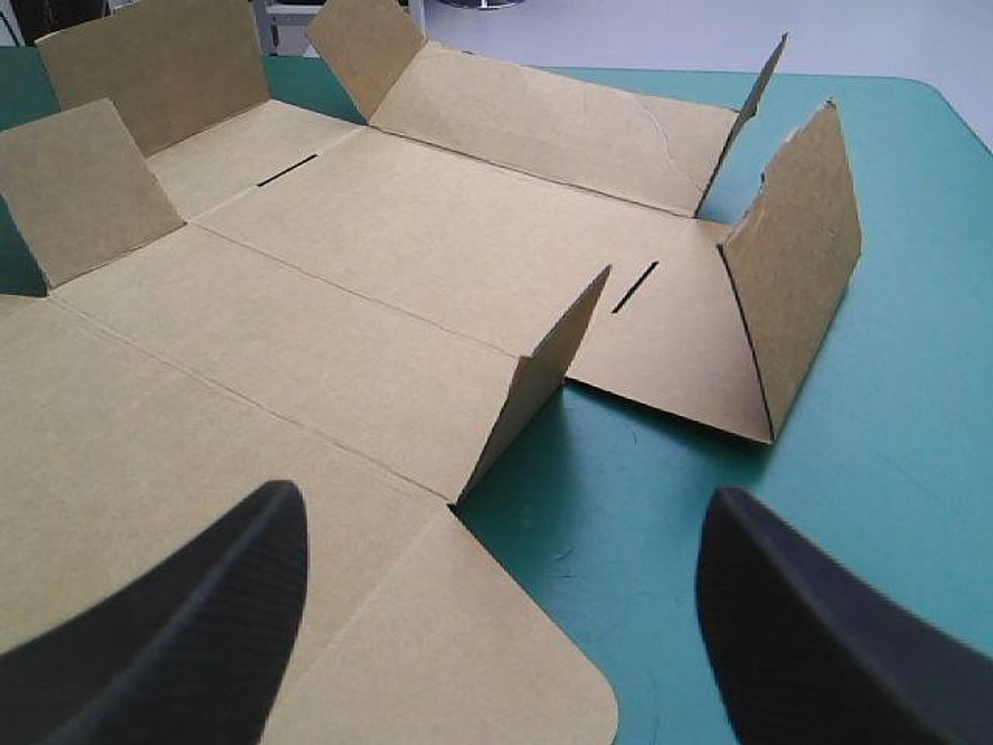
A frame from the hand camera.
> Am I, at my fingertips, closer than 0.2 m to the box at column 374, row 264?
No
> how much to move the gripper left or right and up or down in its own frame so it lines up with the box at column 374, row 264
Left: 0.074 m, then down: 0.049 m
